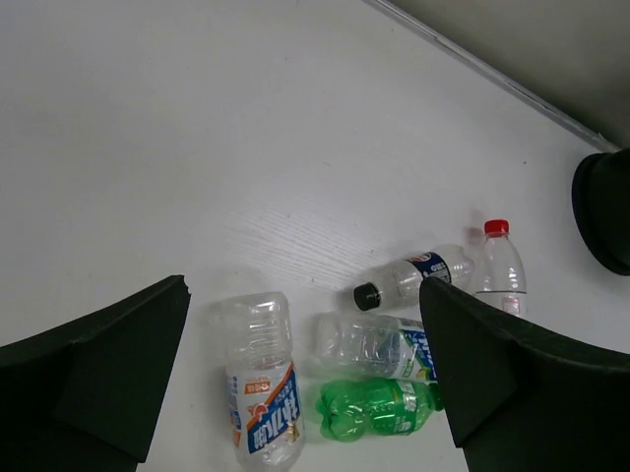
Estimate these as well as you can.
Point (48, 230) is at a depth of 0.36 m.
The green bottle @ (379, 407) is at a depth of 0.39 m.
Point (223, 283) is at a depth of 0.41 m.
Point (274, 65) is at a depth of 0.48 m.
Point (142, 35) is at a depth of 0.43 m.
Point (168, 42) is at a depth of 0.44 m.
